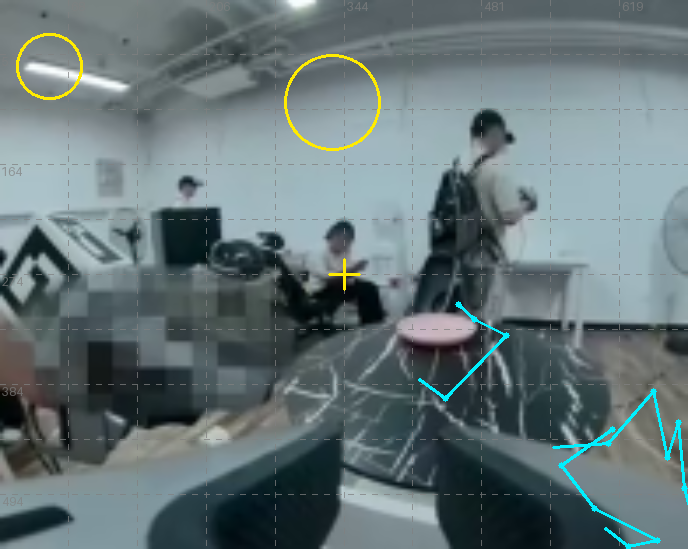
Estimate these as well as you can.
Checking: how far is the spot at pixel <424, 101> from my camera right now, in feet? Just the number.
9.5
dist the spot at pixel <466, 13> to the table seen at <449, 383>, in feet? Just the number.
11.5
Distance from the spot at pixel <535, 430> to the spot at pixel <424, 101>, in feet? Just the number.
10.4
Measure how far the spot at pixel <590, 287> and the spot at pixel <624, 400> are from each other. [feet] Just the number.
4.5
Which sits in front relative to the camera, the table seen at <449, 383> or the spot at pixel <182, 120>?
table seen at <449, 383>
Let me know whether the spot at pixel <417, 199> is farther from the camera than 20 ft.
No.
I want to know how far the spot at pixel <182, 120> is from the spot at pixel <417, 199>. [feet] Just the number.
12.4
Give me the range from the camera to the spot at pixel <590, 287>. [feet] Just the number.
8.0
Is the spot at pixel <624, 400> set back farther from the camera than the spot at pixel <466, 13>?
No.
